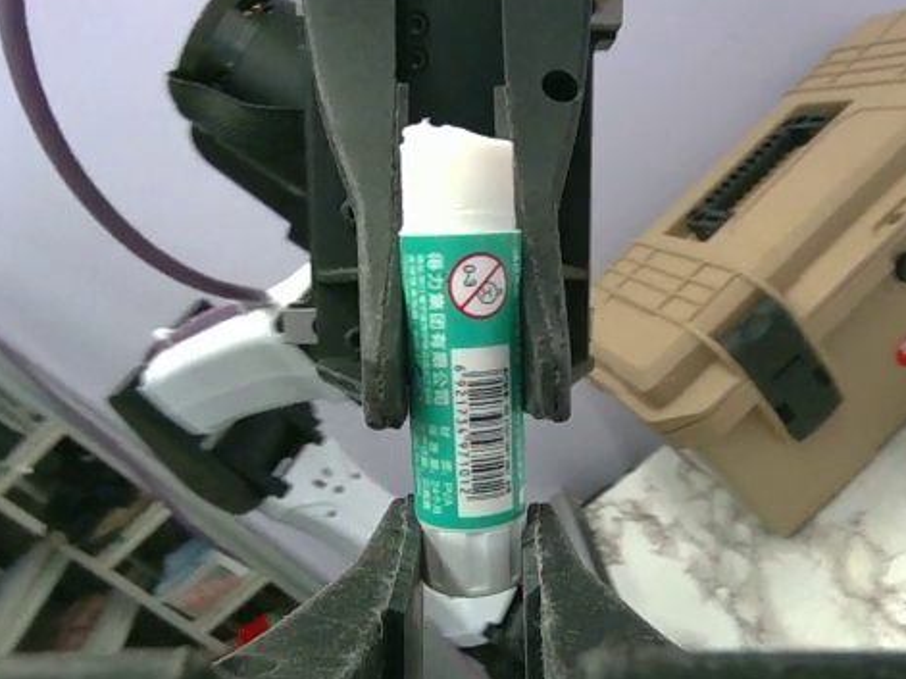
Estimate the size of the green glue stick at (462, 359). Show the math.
True span ≈ 7.2 cm
Edge pixels: (458, 129), (467, 596)
Span in pixels = √((467 - 458)² + (596 - 129)²) = 467 px
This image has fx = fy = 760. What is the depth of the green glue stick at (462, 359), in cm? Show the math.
Distance from the camera = focal length × true span / span in pixels = 760 × 7.2 / 467 = 11.7 cm
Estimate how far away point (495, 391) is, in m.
0.116
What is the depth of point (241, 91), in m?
0.244
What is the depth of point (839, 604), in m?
0.563
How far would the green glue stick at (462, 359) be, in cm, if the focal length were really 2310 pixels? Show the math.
Distance from the camera = focal length × true span / span in pixels = 2310 × 7.2 / 467 = 35.6 cm
